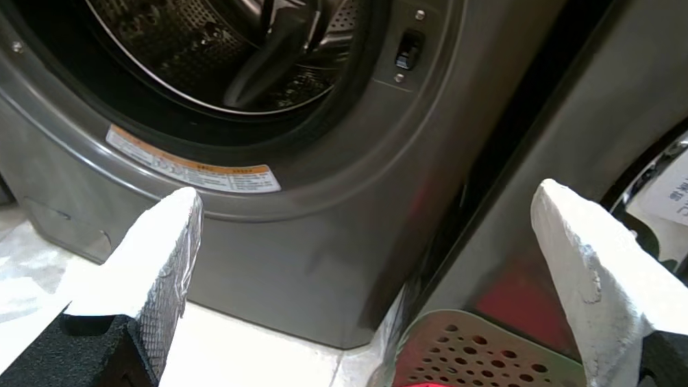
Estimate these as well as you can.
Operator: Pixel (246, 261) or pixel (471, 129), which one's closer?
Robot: Pixel (471, 129)
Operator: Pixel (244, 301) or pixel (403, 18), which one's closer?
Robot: Pixel (403, 18)
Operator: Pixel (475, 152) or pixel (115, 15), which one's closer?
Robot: Pixel (475, 152)
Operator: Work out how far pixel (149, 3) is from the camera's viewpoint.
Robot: 27.9 inches
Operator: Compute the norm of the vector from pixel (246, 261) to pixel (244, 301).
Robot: 4.6 inches
